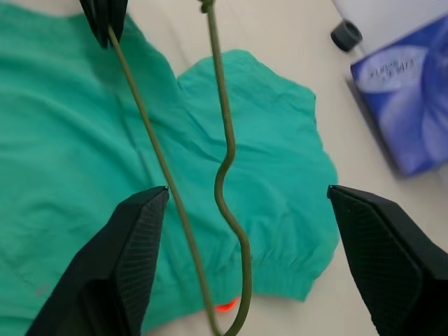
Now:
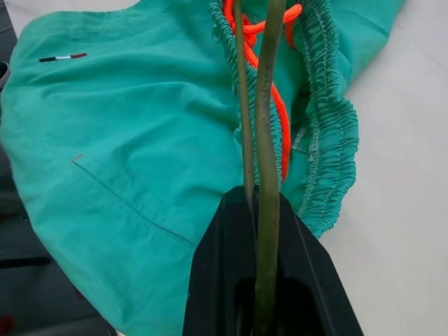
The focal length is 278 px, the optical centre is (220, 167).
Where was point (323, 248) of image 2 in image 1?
on the gripper
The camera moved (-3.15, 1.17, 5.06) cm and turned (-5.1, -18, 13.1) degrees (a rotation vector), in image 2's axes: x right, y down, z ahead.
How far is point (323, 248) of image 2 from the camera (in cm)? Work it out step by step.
In image 1: it moves with the camera, so can't triangulate
Depth ≈ 6.5 cm
